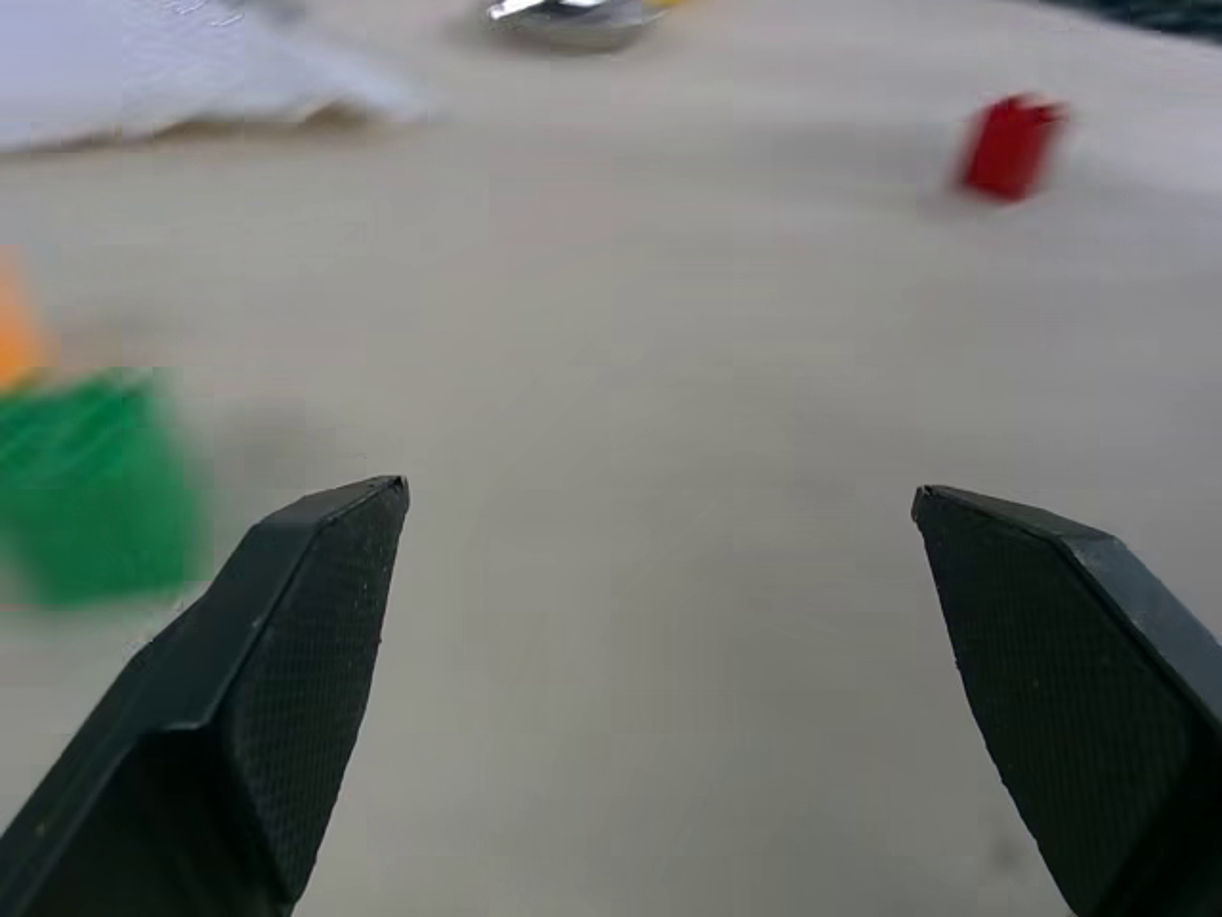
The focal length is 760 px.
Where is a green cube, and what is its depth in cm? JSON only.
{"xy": [86, 488], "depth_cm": 14.3}
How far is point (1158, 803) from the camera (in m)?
0.060
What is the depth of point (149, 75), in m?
0.333
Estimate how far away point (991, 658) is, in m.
0.082
